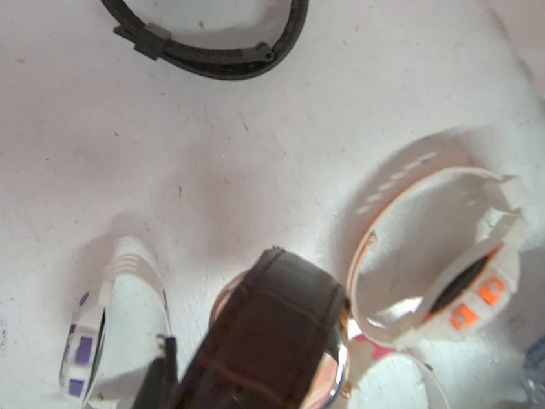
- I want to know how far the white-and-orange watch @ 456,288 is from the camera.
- 14.7 cm.
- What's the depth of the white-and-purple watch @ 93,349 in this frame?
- 14.4 cm.
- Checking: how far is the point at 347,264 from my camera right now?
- 17.1 cm.
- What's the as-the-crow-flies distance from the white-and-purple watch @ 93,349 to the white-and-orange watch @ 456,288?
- 11.7 cm.
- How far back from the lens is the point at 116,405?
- 18.2 cm.
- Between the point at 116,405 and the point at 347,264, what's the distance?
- 10.8 cm.
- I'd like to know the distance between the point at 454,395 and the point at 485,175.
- 7.9 cm.
